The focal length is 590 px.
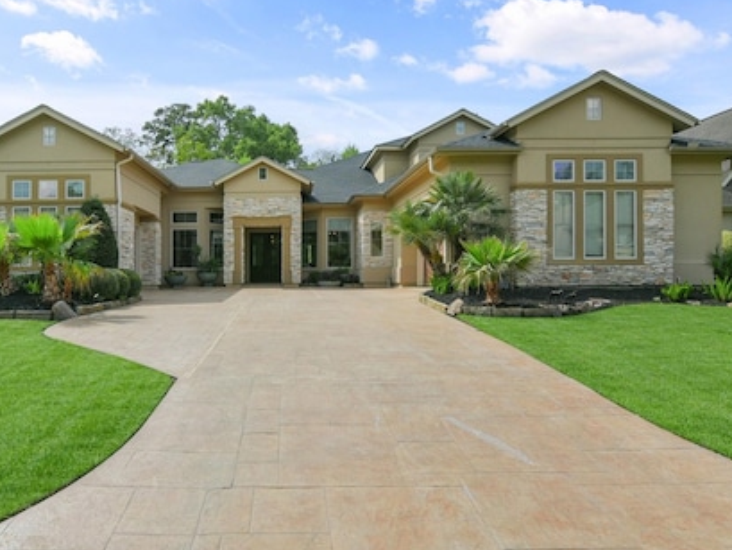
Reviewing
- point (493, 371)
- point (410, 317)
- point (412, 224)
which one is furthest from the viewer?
point (412, 224)

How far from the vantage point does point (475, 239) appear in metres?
16.3

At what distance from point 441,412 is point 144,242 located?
19368 mm

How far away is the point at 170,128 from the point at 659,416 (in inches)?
2035

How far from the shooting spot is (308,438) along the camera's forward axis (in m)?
4.73

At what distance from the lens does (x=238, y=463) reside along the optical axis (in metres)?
4.12

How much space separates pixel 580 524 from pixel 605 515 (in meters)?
0.23

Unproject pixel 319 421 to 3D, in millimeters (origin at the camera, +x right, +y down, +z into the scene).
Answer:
(-422, 1307, 5167)

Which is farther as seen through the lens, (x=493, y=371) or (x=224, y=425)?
(x=493, y=371)

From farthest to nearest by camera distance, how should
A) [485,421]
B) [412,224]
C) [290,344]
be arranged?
[412,224] → [290,344] → [485,421]

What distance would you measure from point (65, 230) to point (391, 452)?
1022 cm

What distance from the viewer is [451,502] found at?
365 centimetres

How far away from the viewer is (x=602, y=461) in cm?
450

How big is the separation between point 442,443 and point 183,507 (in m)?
2.18

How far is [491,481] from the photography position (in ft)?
13.2

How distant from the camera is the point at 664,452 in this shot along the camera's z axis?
475cm

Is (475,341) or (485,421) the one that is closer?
(485,421)

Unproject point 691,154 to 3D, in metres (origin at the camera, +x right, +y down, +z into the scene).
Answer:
(9.18, -3.37, 18.23)

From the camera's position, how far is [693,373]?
742 cm

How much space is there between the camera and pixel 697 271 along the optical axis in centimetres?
1857

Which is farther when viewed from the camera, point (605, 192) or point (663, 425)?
point (605, 192)

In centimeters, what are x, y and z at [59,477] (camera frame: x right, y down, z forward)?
(-202, 133, 363)

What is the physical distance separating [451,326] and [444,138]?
44.9 ft
